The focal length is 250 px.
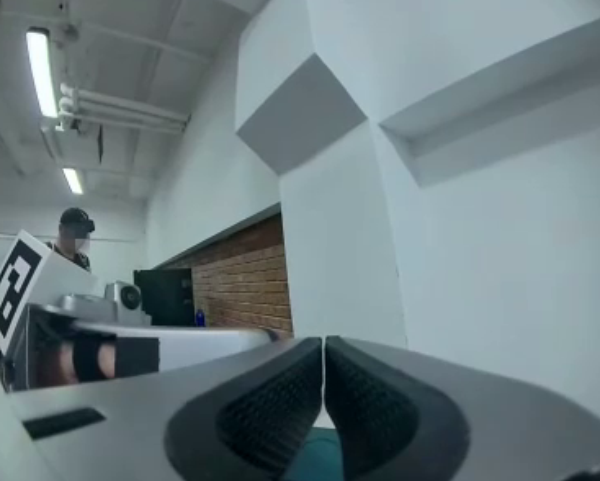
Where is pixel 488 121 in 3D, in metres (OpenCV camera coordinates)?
(0.441, -0.272, 0.449)

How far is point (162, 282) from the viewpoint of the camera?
155.4cm

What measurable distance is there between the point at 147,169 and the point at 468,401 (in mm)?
4333

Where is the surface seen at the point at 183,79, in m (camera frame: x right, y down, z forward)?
(-1.131, -1.498, 1.969)

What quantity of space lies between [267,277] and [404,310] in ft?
2.849

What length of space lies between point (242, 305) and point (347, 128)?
1215 mm

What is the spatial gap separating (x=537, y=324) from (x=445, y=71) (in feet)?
1.884

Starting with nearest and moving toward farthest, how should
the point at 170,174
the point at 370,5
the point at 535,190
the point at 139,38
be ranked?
the point at 535,190 < the point at 370,5 < the point at 139,38 < the point at 170,174

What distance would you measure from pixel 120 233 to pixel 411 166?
4.934 meters

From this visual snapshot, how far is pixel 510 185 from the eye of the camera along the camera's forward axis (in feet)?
1.404

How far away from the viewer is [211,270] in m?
1.883

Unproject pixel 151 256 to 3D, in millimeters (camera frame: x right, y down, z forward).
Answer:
(-2357, 277, 3668)

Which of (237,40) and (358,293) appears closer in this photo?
(358,293)

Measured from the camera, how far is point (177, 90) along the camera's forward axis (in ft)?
6.865

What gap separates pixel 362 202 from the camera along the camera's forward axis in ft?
1.789

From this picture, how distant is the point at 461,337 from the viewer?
0.520m

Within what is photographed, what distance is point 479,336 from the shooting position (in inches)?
19.17

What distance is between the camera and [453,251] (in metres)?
0.542

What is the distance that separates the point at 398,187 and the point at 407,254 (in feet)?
0.515

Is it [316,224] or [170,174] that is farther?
[170,174]

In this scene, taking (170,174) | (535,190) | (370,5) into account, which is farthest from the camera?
(170,174)

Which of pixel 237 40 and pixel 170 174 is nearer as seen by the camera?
pixel 237 40

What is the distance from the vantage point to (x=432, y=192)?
58.2cm
